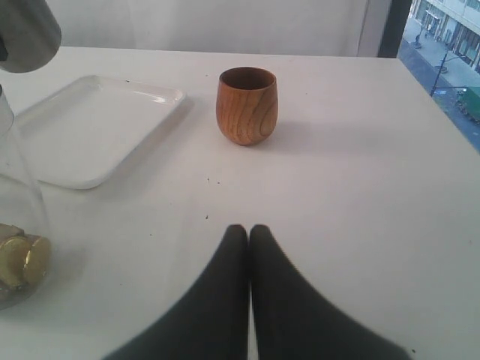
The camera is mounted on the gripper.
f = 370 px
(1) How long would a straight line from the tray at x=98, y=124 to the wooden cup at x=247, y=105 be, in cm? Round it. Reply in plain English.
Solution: In the real scene, the tray at x=98, y=124 and the wooden cup at x=247, y=105 are separated by 21 cm, point to point.
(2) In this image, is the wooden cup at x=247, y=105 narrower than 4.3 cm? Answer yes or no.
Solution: No
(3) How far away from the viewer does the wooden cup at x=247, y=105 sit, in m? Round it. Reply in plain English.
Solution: The wooden cup at x=247, y=105 appears at a camera distance of 0.42 m.
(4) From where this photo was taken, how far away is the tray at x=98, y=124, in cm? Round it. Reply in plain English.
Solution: The z-distance from the camera to the tray at x=98, y=124 is 49 cm.
